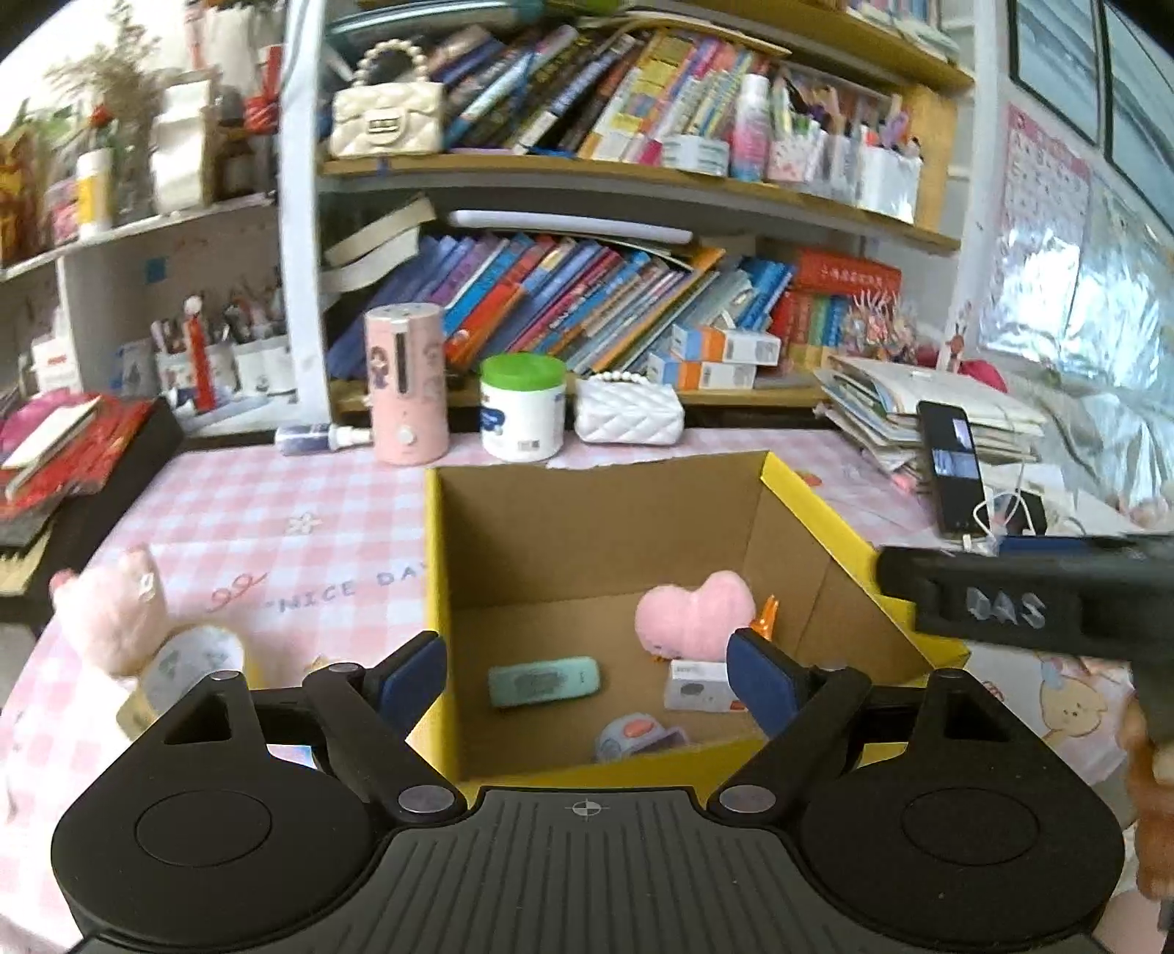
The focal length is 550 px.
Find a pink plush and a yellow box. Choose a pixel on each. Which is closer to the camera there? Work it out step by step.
Pink plush: at (679, 624), depth ≈ 33.8 cm
Yellow box: at (544, 561), depth ≈ 38.4 cm
Comparison: 33.8 < 38.4
Closer: pink plush
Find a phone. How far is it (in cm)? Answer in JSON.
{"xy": [955, 481], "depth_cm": 51.7}
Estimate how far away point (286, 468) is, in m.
0.555
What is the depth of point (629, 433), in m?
0.629
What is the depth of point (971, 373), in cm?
77.6
